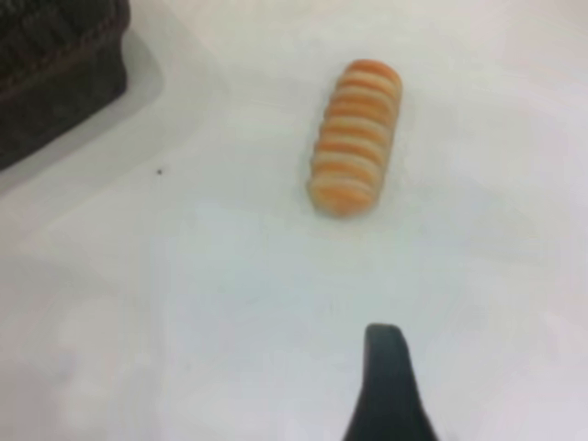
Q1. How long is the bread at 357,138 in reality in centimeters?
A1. 14.2 centimetres

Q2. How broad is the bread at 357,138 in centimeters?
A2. 6.3 centimetres

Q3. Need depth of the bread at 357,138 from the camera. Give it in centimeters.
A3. 46.3 centimetres

